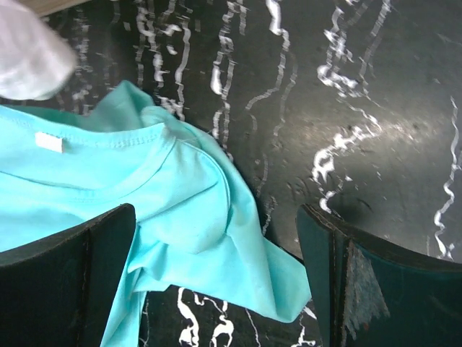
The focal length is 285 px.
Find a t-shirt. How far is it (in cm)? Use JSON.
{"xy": [108, 188], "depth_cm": 24.3}
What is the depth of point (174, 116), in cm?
29.1
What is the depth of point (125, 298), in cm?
29.3
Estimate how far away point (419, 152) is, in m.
0.206
